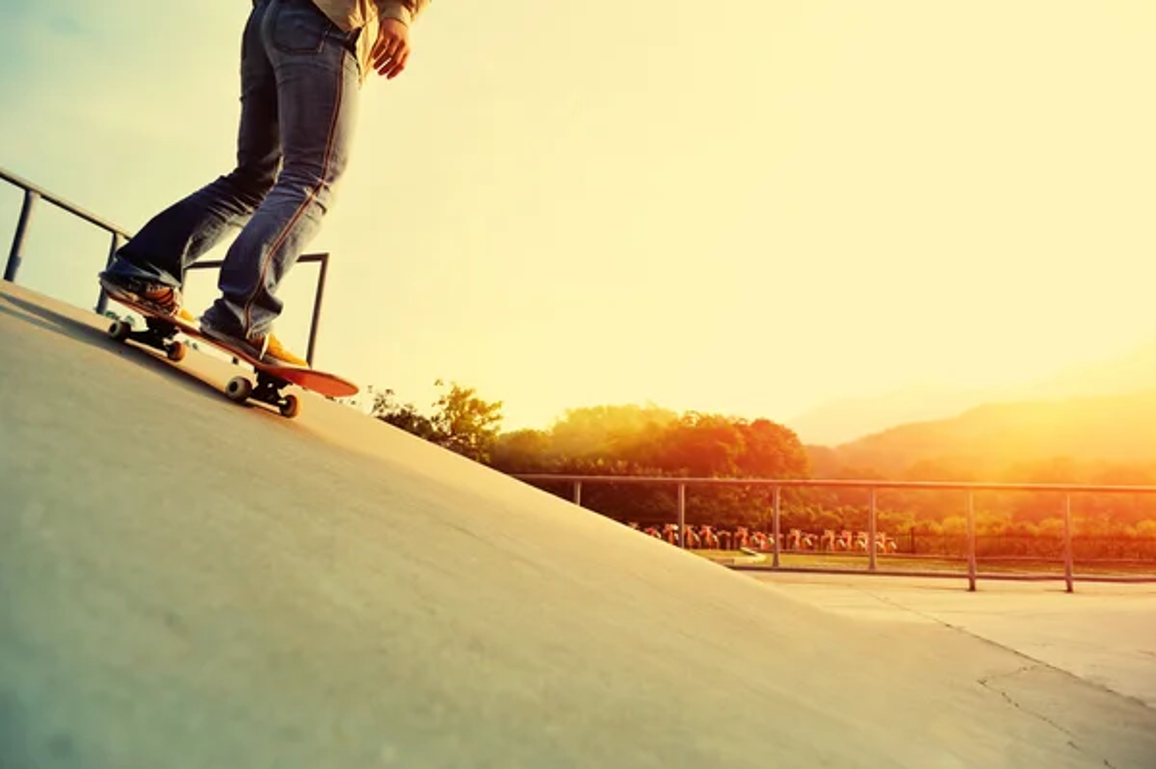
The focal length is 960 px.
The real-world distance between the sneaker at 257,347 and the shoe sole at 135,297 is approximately 0.4 m.
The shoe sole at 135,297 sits 2.5 m from the camera.
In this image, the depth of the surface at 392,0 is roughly 2.6 m.
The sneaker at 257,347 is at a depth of 2.4 m.
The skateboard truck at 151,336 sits 2.6 m from the camera.
